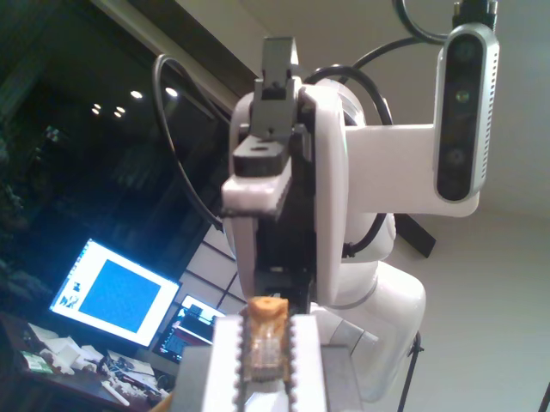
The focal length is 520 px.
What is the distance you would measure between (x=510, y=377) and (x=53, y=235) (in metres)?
2.26

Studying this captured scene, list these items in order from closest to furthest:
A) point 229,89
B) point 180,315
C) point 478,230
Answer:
1. point 180,315
2. point 229,89
3. point 478,230

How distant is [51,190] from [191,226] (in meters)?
0.77

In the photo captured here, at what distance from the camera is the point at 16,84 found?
2.46 metres

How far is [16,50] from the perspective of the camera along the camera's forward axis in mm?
2438

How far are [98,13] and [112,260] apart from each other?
1.35 meters

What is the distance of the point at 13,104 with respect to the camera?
8.071 feet

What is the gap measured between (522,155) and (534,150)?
70 millimetres

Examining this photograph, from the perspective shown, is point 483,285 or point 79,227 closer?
point 79,227

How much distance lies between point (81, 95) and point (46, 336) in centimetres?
129.4

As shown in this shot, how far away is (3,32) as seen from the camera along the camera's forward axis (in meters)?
2.38

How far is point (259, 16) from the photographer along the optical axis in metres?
2.49

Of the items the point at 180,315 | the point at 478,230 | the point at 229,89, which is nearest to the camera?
the point at 180,315

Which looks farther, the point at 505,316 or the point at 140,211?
the point at 140,211

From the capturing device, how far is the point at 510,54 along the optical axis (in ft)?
6.47

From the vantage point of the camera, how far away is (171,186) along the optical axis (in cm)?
294.6

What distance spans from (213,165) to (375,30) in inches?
51.13

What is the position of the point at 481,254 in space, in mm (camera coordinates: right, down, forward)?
(1142, 247, 2933)

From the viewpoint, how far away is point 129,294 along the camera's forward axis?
6.977ft

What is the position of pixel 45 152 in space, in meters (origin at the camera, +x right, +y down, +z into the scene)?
(-1.116, -0.280, 2.563)

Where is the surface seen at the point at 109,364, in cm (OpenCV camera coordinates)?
(-61.6, 57.1, 195.4)

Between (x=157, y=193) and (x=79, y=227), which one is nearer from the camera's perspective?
(x=79, y=227)

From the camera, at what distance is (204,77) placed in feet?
8.96
